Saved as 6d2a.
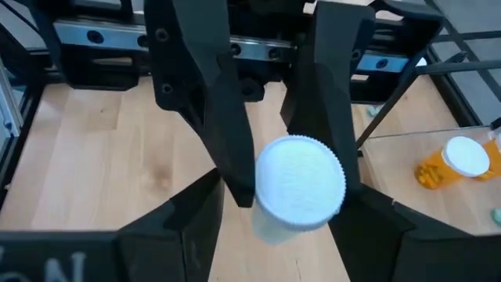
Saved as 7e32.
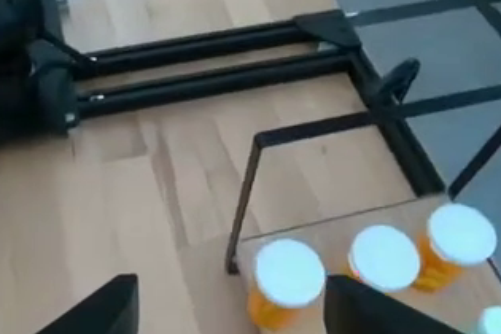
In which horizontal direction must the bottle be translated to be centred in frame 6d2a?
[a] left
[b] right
[a]
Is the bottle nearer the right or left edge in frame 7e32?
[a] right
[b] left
[a]
